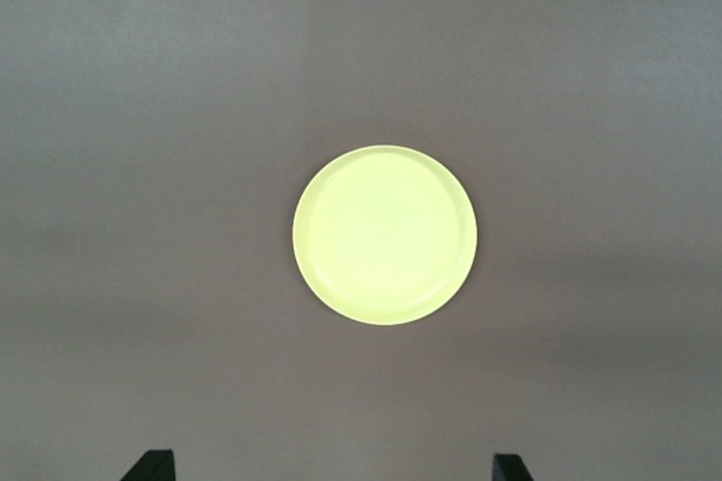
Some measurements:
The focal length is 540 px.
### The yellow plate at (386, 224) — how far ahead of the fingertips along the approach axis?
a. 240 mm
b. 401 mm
b

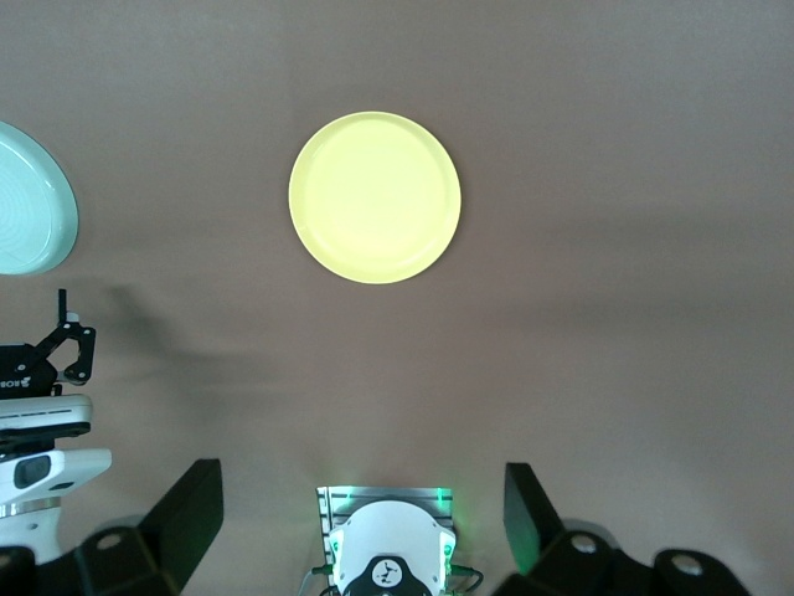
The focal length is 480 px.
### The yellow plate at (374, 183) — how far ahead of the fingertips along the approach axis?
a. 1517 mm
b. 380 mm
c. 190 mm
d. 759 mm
b

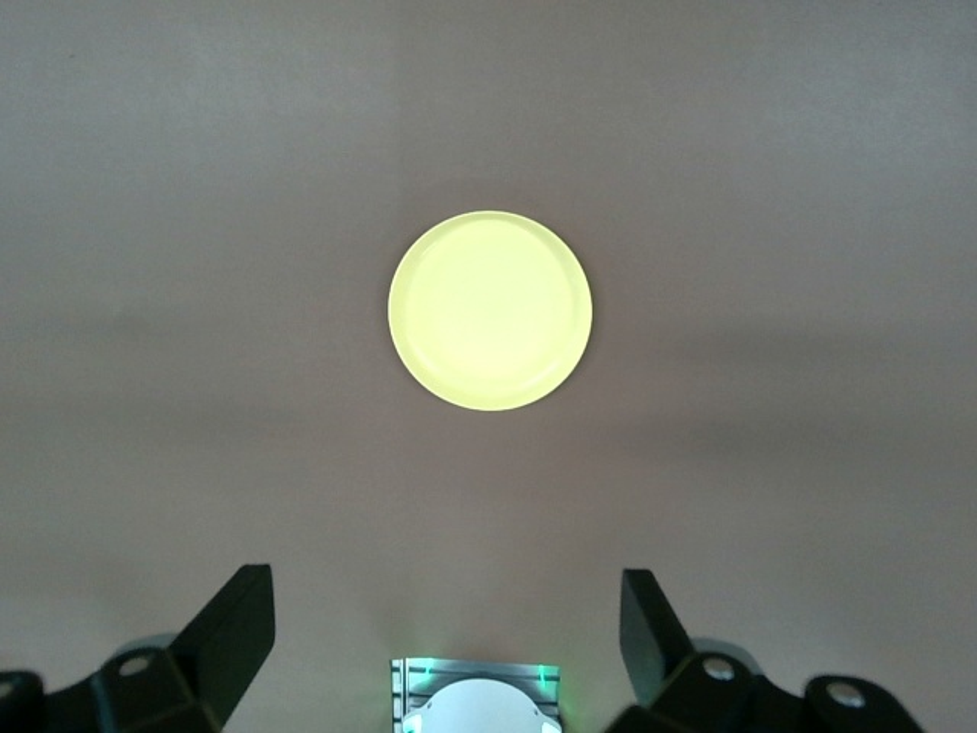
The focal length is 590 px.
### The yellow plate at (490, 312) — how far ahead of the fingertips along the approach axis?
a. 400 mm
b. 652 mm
a

